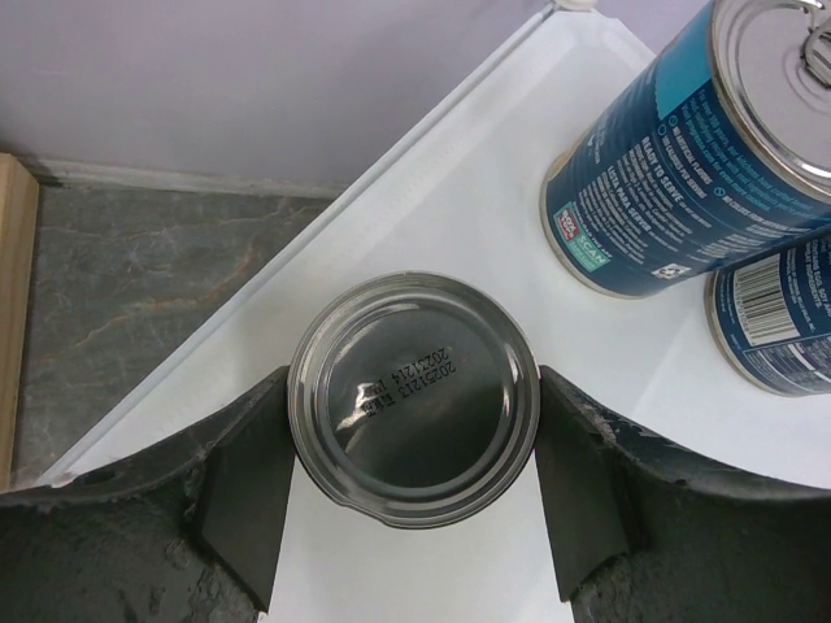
gripper has to go left to reach the round can near (699, 174)?
1: No 2: Yes
1
How far should the end effector advance along its axis to be level with the round can near (699, 174)?
1: 10.9 cm 2: 1.2 cm 3: 2.6 cm 4: 5.3 cm
4
